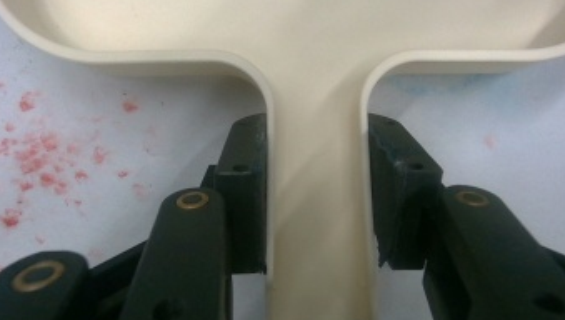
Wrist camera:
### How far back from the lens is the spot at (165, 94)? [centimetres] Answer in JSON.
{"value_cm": 11.6}

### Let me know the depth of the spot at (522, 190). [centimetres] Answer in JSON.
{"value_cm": 10.9}

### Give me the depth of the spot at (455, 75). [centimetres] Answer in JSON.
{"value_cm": 11.2}

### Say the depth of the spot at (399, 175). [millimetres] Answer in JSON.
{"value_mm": 72}

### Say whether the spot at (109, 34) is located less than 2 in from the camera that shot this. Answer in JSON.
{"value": false}

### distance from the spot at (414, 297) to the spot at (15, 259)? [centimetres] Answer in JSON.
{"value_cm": 12.4}

